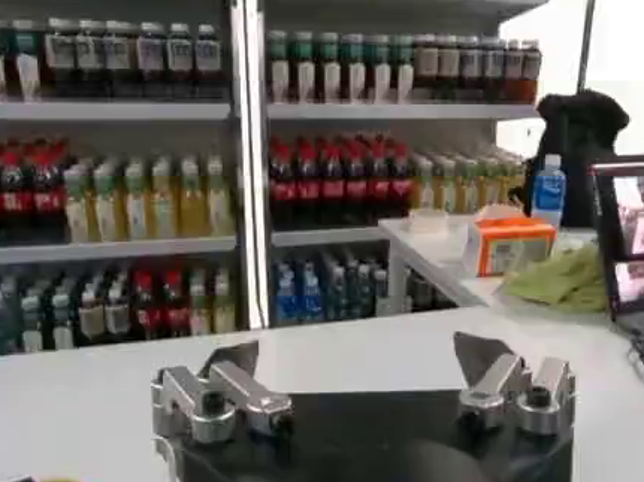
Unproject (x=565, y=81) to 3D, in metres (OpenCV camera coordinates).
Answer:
(1.029, -0.674, 2.030)

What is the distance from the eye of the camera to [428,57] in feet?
4.734

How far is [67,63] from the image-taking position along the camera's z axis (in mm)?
1276

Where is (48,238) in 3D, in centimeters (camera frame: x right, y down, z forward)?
(-72.1, -0.8, 133.8)

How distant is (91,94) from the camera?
1321 mm

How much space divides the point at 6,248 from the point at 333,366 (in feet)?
3.530

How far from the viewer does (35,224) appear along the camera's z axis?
133.9cm

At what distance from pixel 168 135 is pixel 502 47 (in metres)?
1.100

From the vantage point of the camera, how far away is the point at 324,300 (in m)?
1.521

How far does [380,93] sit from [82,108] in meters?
0.795

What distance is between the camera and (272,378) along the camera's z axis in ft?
1.882

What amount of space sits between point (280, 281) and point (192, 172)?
400 mm

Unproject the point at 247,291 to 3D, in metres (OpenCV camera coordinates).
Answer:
(-0.203, 0.139, 1.369)

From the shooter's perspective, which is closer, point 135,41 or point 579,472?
point 579,472

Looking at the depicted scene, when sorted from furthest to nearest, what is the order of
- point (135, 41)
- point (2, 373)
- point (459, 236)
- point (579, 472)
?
point (135, 41)
point (459, 236)
point (2, 373)
point (579, 472)

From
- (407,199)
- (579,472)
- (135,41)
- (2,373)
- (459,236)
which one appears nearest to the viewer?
(579,472)

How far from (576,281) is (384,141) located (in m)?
0.999

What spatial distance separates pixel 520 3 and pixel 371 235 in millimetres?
856

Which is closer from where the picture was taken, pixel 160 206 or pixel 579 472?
pixel 579 472

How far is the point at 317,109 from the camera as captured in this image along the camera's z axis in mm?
1382

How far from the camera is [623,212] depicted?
725mm

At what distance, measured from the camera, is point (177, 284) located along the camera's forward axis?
142.4 centimetres

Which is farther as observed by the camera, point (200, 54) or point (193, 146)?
point (193, 146)
